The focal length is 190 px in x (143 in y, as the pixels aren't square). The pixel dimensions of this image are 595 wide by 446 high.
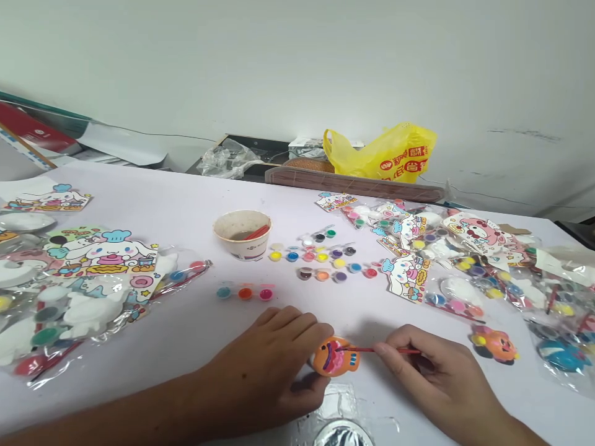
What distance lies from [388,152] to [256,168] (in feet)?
1.407

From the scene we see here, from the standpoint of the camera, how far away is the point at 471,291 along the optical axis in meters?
0.279

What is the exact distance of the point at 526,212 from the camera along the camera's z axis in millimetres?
1156

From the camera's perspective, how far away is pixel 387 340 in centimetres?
18.9

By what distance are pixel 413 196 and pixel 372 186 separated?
12.3 centimetres

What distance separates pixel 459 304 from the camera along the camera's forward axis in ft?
0.875

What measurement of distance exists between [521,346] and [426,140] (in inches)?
22.93

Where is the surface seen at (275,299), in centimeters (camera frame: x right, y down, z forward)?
(-2.8, 13.5, 26.4)

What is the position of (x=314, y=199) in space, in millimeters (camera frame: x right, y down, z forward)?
(39, -71, 438)

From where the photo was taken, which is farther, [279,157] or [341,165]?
[279,157]

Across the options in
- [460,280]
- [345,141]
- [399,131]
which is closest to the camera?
[460,280]

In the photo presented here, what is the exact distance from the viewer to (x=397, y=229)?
0.356 metres

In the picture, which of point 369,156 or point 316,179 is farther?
point 369,156

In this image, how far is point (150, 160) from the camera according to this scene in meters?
0.996

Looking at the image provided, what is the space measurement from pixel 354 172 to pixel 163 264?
1.636 ft

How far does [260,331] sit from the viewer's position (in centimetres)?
20.4

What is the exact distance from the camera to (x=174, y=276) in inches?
10.46

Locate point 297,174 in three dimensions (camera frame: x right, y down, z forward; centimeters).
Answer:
(0.0, -13.9, 41.9)

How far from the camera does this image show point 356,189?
1.486ft

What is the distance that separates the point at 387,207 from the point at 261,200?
0.276 meters

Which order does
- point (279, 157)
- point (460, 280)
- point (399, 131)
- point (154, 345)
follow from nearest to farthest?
point (154, 345), point (460, 280), point (399, 131), point (279, 157)

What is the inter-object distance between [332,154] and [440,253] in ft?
1.467

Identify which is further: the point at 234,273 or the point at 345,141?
the point at 345,141
